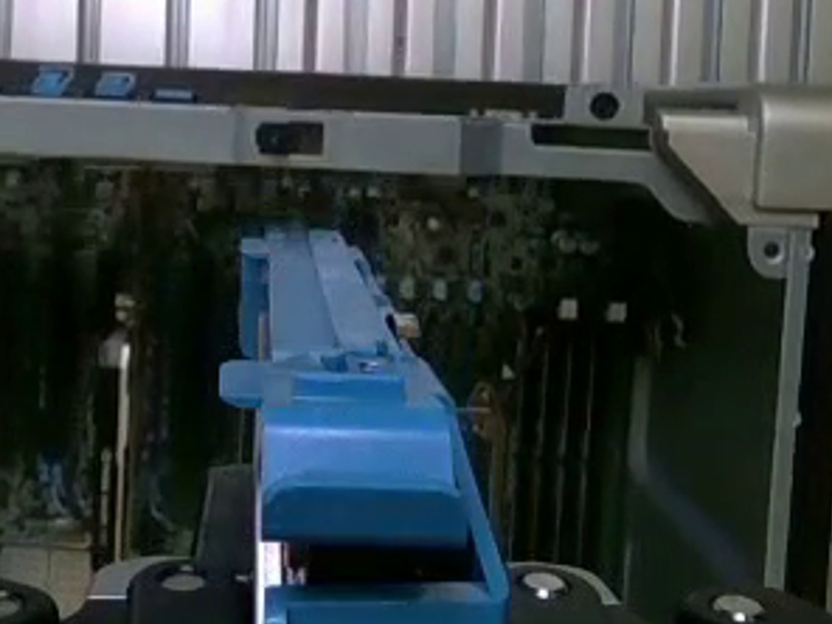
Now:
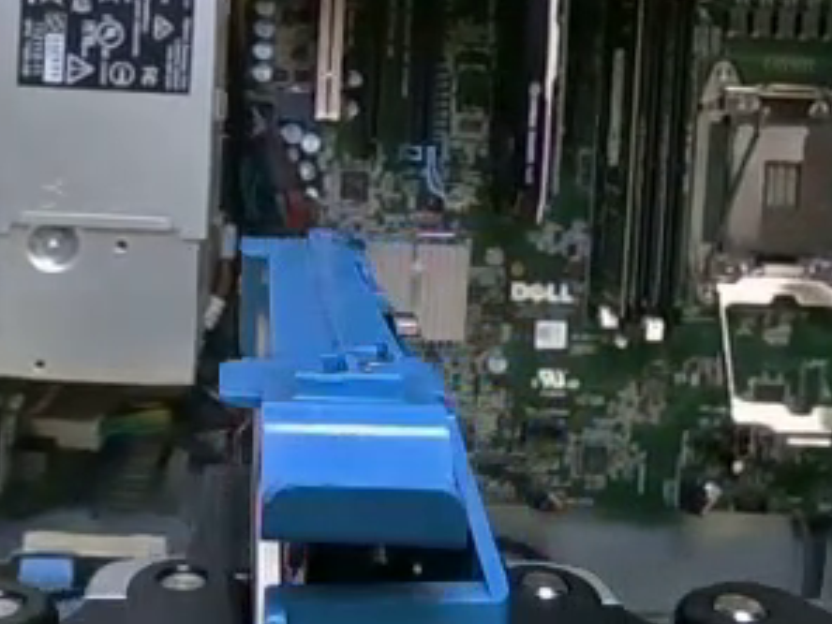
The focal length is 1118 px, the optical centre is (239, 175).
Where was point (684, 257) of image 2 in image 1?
hidden
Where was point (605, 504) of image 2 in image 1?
out of view
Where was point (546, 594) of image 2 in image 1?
on the gripper
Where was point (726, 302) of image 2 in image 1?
hidden
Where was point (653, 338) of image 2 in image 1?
out of view
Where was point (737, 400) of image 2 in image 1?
out of view
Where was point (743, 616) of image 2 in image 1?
on the gripper
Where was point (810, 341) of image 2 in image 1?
out of view
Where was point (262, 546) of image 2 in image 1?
on the gripper
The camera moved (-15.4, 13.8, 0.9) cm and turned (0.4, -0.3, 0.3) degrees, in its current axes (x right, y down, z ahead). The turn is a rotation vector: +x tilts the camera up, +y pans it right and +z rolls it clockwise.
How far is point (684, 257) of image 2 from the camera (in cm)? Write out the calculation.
Match in image 1: hidden, so can't triangulate
Estimated depth ≈ 47.5 cm
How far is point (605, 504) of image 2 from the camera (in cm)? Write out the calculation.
Match in image 1: out of view, so can't triangulate
Estimated depth ≈ 48.9 cm
